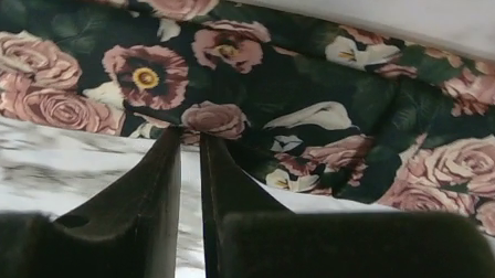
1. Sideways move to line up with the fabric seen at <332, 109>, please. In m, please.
0.04 m to the right.
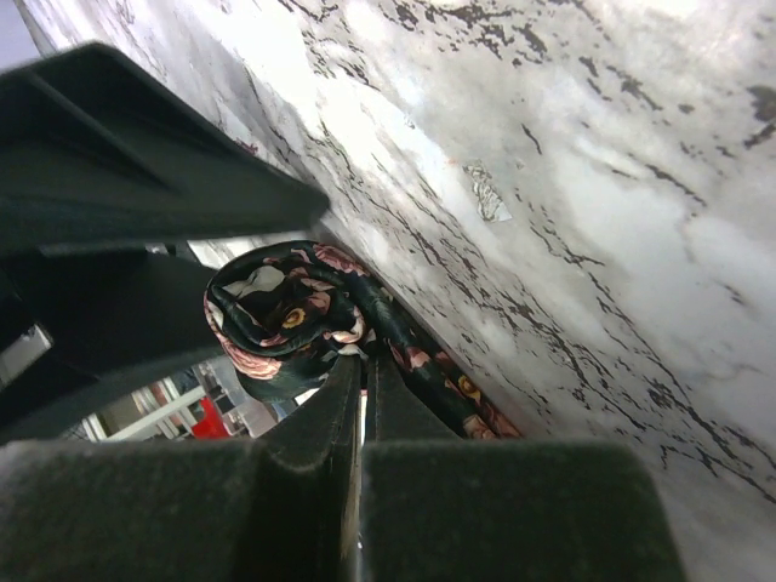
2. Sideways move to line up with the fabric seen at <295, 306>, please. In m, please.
0.02 m to the left.
